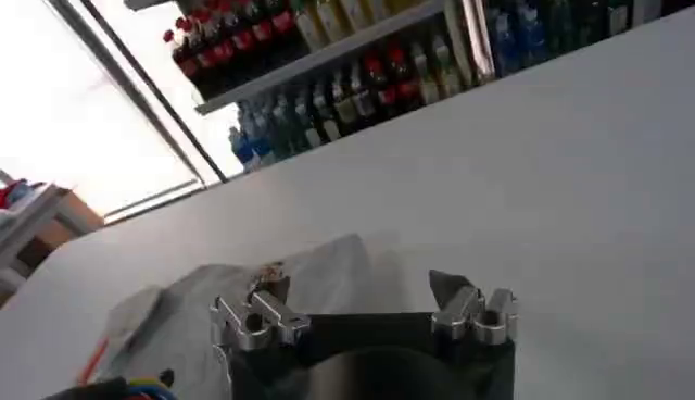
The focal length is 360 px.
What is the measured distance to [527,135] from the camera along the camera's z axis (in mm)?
334

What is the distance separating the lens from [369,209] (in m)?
0.351

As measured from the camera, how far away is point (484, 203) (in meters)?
0.296

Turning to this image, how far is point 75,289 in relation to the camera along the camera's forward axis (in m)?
0.487

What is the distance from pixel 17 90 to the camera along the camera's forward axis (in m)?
1.980

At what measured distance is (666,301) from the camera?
0.631 ft

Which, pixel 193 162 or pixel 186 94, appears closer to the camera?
pixel 186 94

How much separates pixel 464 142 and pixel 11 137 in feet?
9.453

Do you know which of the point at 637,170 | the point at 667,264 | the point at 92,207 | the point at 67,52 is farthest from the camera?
the point at 92,207

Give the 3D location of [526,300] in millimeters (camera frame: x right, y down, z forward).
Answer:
(109, 59, 224)

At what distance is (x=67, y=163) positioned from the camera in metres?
2.295

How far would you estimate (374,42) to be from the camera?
125.7 cm

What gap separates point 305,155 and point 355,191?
13.3 cm

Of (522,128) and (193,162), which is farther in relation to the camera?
(193,162)

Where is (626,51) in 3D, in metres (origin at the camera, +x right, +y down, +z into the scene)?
(0.281, -0.158, 0.363)

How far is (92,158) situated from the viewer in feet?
7.415

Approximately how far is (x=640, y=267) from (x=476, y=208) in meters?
0.115

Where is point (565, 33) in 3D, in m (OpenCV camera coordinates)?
(0.632, -0.511, 1.051)

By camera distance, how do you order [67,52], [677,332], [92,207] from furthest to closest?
[92,207] > [67,52] > [677,332]

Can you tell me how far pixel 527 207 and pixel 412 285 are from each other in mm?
108

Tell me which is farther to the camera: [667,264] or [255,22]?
[255,22]

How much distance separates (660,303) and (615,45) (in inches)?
12.34

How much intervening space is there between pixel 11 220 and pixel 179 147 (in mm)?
1259
